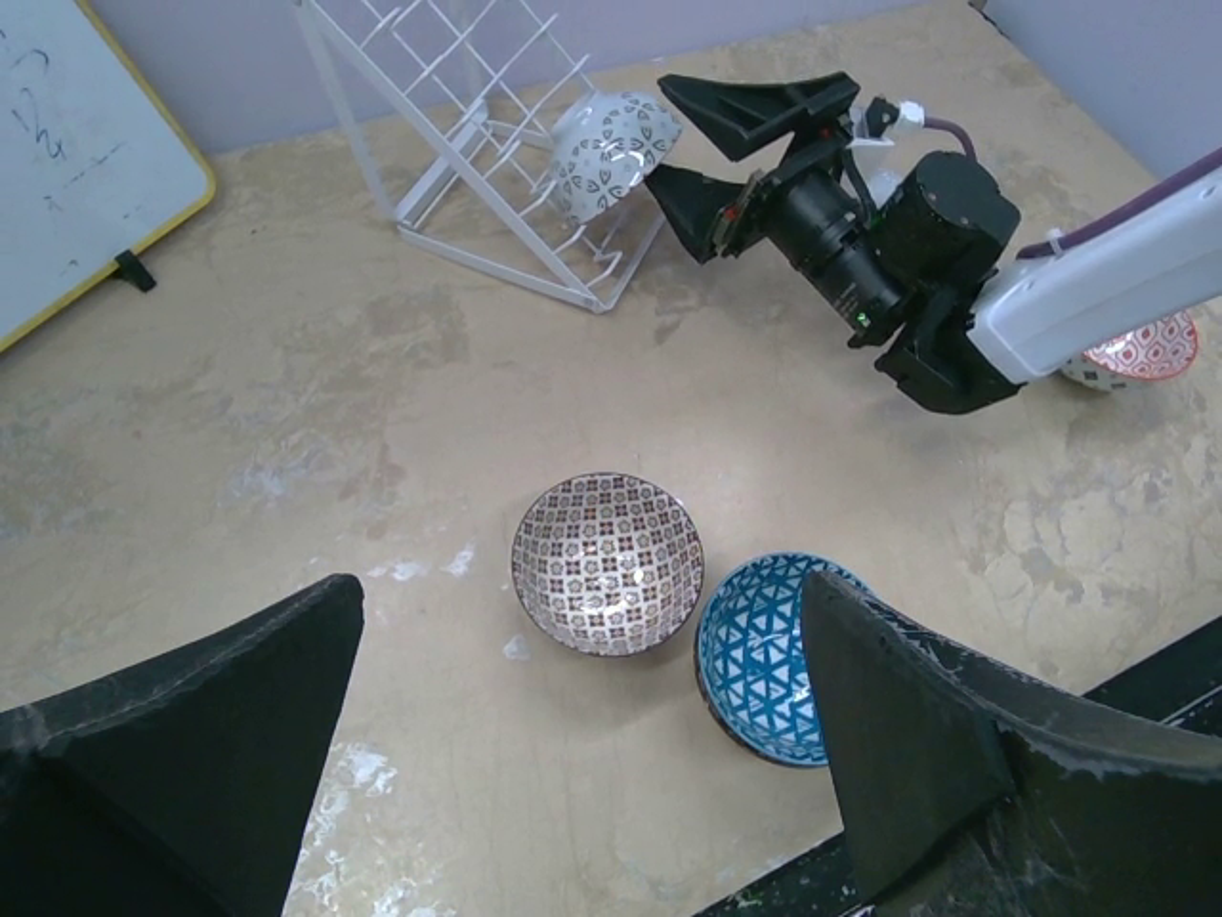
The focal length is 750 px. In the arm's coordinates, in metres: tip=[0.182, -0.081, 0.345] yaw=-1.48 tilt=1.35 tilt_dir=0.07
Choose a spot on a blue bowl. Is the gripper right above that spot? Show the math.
Blue bowl: pixel (753, 679)
Where the gripper would land: (563, 788)
Gap right in the image ≈ 0.113 m
Gap up in the image ≈ 0.059 m
Image right, in the arm's axes = (cos(yaw), sin(yaw)) = (cos(-1.48), sin(-1.48)) = (0.091, -0.996)
Image up, in the arm's axes = (-sin(yaw), cos(yaw)) = (0.996, 0.091)
Move = gap right · image right + gap up · image up = 0.113 · (0.091, -0.996) + 0.059 · (0.996, 0.091) = (0.069, -0.107) m
Target = tip + move = (0.182, -0.081) + (0.069, -0.107) = (0.251, -0.188) m
Distance to move = √(0.069² + (-0.107)²) = 0.127 m
Lined up (within 0.02 m)? 0.127 ≥ 0.02, so no
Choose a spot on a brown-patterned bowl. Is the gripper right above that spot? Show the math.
Brown-patterned bowl: pixel (608, 554)
Where the gripper would land: (563, 788)
Gap right in the image ≈ 0.025 m
Gap up in the image ≈ 0.144 m
Image right, in the arm's axes = (cos(yaw), sin(yaw)) = (cos(-1.48), sin(-1.48)) = (0.091, -0.996)
Image up, in the arm's axes = (-sin(yaw), cos(yaw)) = (0.996, 0.091)
Move = gap right · image right + gap up · image up = 0.025 · (0.091, -0.996) + 0.144 · (0.996, 0.091) = (0.146, -0.012) m
Target = tip + move = (0.182, -0.081) + (0.146, -0.012) = (0.328, -0.093) m
Distance to move = √(0.146² + (-0.012)²) = 0.146 m
Lined up (within 0.02 m)? 0.146 ≥ 0.02, so no
